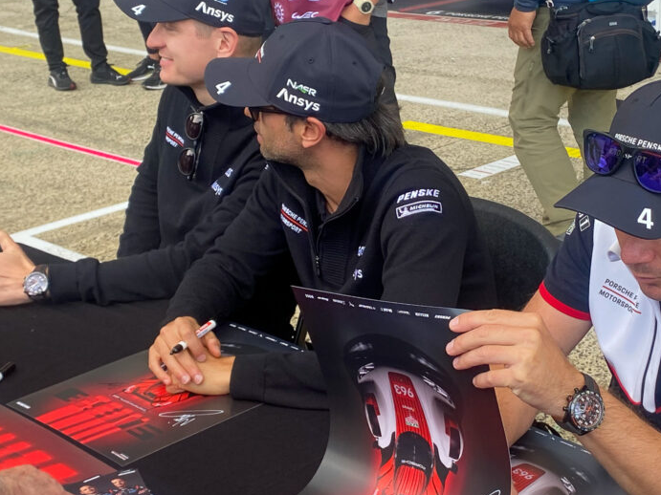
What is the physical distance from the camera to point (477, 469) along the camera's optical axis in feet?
5.23

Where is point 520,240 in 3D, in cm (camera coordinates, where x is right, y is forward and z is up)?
(44, 240, 2)

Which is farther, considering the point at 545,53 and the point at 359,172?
the point at 545,53

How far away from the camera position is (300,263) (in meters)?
2.55

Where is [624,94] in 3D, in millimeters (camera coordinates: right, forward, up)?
(1984, 7001, 1038)

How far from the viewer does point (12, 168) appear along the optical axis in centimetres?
648

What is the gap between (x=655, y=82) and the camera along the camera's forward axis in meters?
1.82

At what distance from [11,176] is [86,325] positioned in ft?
13.5

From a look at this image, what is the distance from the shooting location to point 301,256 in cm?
253

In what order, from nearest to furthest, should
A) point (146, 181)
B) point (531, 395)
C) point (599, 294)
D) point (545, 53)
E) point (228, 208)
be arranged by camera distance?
point (531, 395)
point (599, 294)
point (228, 208)
point (146, 181)
point (545, 53)

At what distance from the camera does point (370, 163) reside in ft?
7.66

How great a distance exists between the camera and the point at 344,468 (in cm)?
178

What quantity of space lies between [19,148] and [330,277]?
16.2 feet

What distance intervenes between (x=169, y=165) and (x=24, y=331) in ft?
2.73

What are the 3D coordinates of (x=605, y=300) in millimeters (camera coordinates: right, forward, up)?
(524, 1970, -101)

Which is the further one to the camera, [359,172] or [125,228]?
[125,228]

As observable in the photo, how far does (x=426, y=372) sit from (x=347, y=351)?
18 cm

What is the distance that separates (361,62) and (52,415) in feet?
3.19

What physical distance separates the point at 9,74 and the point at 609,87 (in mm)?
6281

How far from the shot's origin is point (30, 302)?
102 inches

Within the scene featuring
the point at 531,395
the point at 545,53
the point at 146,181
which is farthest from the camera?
the point at 545,53

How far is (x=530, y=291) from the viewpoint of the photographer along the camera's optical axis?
7.94 feet
